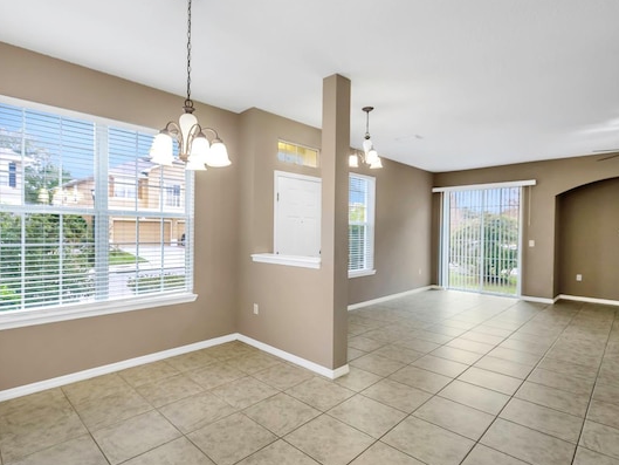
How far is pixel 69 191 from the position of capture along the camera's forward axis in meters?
2.83

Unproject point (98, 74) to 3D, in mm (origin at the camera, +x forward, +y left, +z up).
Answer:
(2985, 1892, 1415)

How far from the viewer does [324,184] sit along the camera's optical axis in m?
3.19

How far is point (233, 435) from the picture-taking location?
7.35 feet

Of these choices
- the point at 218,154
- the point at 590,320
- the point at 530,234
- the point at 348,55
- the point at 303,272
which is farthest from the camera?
the point at 530,234

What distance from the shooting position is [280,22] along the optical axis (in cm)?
236

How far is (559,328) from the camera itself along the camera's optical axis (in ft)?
16.5

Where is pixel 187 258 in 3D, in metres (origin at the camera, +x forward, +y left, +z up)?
(3.67, 1.33, -0.28)

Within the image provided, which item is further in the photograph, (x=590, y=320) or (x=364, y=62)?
(x=590, y=320)

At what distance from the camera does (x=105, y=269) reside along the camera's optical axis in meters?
3.06

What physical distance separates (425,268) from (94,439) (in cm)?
694

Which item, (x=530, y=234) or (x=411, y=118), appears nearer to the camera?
(x=411, y=118)

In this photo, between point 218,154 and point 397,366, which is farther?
point 397,366

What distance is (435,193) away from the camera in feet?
26.4

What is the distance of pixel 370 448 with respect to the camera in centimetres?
218

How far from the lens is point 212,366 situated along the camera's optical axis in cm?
331

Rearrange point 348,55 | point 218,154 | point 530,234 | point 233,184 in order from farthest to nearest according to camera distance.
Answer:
point 530,234, point 233,184, point 348,55, point 218,154

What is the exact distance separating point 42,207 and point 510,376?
14.2 feet

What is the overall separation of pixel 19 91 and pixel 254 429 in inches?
121

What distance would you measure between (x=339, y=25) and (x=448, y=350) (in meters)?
3.42

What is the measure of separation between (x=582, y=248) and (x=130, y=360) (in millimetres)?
7875

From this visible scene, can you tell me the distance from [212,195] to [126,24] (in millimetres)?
1845

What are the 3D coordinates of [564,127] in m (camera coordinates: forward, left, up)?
(4.67, -3.23, 1.34)
